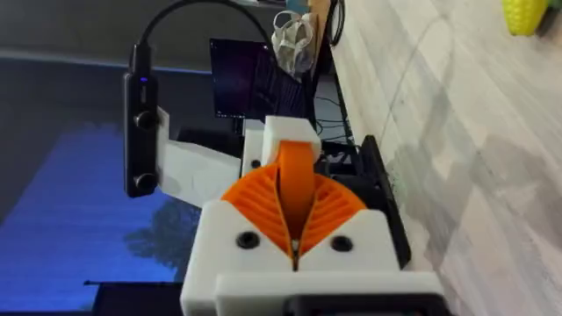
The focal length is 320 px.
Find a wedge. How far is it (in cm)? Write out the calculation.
Position in the image: (297, 171)
Opposite edges: (278, 191), (314, 189)
Size in the image = √((314 - 278)² + (191 - 189)²) = 36 px
Real size ≈ 1.9 cm
Depth = focal length × real size / size in the image = 320 × 1.9 / 36 = 16.9 cm
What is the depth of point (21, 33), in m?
2.939
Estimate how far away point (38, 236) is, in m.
2.139
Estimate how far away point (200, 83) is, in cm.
336.4
